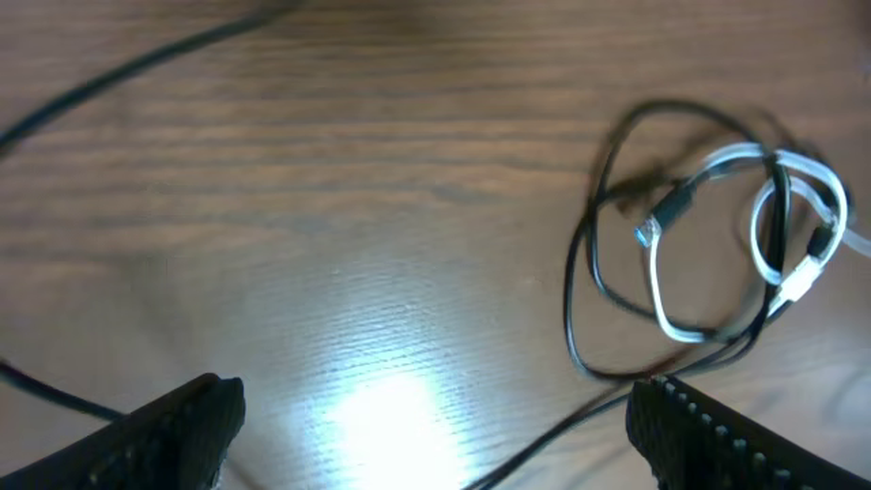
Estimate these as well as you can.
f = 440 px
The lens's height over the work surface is 10 inches.
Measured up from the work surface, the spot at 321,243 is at 0 inches.
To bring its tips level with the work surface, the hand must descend 6 inches.
